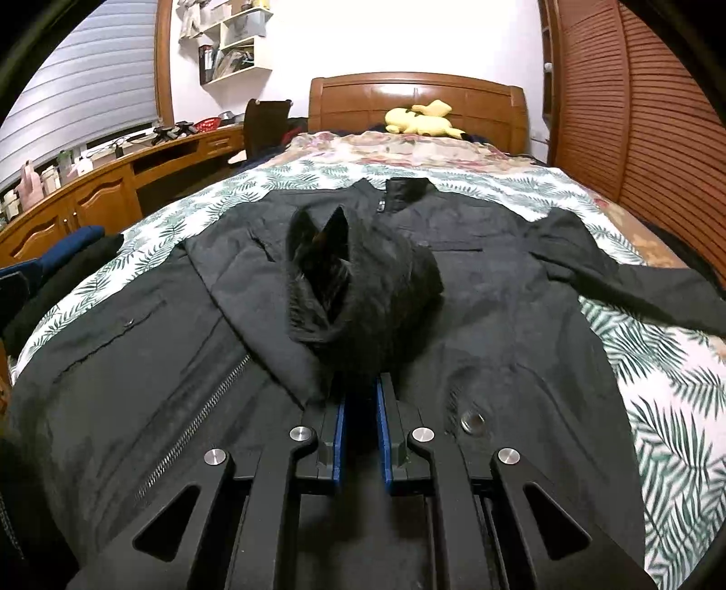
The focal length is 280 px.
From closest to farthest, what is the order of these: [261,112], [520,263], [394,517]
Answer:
[394,517] → [520,263] → [261,112]

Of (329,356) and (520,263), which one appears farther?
(520,263)

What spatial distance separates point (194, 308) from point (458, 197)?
45.4 centimetres

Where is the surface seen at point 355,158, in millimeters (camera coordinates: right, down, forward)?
(-31, -617, 1017)

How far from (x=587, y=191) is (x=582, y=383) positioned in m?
0.701

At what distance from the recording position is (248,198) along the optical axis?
579 millimetres

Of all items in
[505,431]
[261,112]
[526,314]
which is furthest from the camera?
[261,112]

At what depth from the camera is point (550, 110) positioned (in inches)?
44.60

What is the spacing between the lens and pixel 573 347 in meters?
0.173

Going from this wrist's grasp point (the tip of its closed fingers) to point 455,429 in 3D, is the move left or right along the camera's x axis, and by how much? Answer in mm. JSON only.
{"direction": "right", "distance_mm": 50}

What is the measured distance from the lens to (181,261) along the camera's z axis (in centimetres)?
33.7

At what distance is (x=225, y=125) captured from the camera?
158.9 centimetres

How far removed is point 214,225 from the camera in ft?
1.268

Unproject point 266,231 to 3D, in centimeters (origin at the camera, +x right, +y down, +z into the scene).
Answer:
(-13.7, -11.3, 37.0)

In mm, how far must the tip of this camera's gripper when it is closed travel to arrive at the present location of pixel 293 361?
65

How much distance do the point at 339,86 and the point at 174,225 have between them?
1608 millimetres

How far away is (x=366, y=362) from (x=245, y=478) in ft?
0.218

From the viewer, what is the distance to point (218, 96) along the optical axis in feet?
4.970

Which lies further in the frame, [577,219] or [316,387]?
[577,219]

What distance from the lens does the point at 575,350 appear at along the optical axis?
171 millimetres

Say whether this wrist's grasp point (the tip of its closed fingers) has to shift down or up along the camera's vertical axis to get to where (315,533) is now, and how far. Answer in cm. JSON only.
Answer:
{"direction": "down", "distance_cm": 6.2}

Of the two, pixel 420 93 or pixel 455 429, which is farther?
pixel 420 93

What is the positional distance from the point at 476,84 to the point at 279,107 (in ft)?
3.952

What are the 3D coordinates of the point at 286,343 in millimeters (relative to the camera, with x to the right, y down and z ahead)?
(-53, 22, 189)

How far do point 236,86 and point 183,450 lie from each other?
2.445m

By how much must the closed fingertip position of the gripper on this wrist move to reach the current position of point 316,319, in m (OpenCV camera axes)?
(-0.018, -0.033, -0.025)

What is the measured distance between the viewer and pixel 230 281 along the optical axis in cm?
26.7
